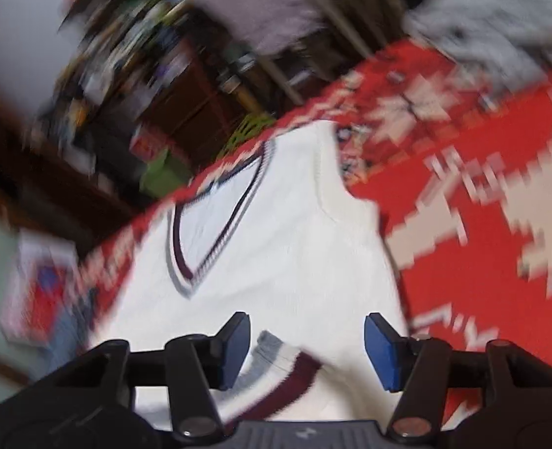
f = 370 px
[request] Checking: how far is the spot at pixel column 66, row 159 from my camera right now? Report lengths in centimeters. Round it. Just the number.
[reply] 196
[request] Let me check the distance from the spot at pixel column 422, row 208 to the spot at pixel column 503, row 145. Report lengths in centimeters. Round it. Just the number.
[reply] 7
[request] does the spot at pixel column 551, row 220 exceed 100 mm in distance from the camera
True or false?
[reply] true
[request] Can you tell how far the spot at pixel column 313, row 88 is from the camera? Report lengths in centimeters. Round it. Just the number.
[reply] 172
